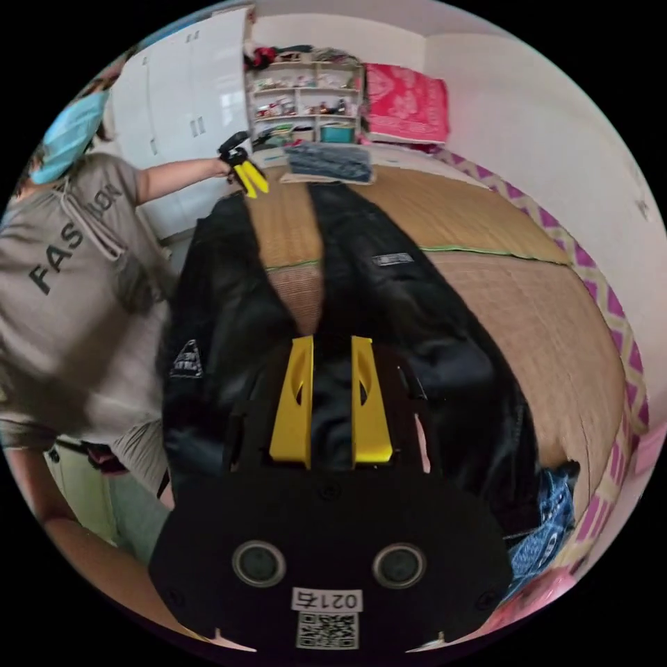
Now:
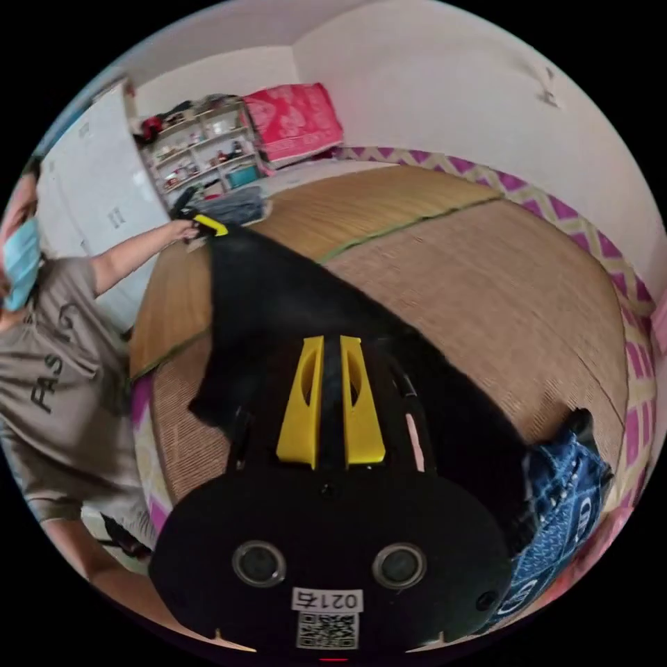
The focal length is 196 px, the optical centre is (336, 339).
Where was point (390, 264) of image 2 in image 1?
[485, 282]
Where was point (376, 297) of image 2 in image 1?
[474, 305]
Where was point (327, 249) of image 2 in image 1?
[435, 242]
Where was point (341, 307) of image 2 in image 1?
[449, 300]
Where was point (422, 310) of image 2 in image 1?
[503, 333]
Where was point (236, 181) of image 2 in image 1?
[327, 136]
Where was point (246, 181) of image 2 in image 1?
[339, 141]
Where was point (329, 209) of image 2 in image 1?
[433, 205]
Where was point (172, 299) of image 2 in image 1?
[260, 218]
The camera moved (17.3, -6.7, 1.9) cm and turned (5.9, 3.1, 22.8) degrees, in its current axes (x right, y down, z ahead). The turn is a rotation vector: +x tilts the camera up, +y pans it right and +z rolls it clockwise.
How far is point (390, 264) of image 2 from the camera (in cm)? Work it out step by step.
Same point in image 1: (485, 282)
Lens distortion: too large to triangulate
Estimated depth ~ 46.9 cm
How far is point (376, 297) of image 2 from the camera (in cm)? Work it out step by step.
Same point in image 1: (474, 305)
Lens distortion: too large to triangulate
Estimated depth ~ 40.4 cm
